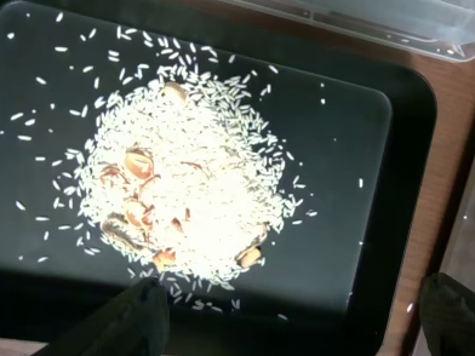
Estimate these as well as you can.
1. Which horizontal and vertical shift centers the end effector on the black tray at pixel (11, 305), in inches? Return JSON. Positive means right and down.
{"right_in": -6.4, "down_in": 4.2}
2. Would moving the gripper 7 inches in its pointing direction leave it still before the black tray at pixel (11, 305)? Return JSON.
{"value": false}
